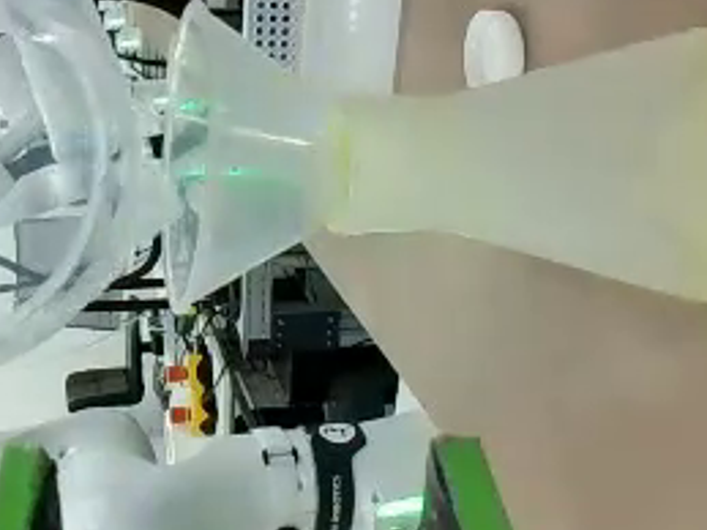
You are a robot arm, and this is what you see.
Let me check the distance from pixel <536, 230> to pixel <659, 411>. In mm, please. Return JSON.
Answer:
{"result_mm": 150}
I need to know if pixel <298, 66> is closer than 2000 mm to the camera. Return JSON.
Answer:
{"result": true}
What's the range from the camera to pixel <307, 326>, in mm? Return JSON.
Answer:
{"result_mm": 2130}
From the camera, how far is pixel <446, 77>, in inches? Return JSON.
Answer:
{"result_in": 25.5}
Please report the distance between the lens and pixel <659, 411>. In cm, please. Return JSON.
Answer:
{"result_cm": 43.4}
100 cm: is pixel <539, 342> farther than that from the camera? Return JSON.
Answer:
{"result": false}
